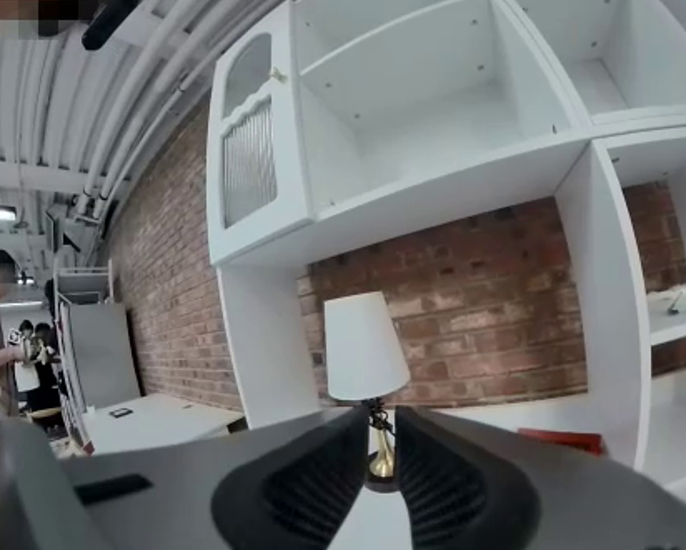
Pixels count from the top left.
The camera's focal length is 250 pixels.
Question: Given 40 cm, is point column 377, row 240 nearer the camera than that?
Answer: No

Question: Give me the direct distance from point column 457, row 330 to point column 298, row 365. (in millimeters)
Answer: Looks like 437 mm.

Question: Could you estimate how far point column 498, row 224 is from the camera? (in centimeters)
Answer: Looks like 51.5 cm.

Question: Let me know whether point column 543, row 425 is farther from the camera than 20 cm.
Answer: Yes

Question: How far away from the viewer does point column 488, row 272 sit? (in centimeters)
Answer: It's about 52.8 cm away.

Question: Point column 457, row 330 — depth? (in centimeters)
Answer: Roughly 56.8 cm.

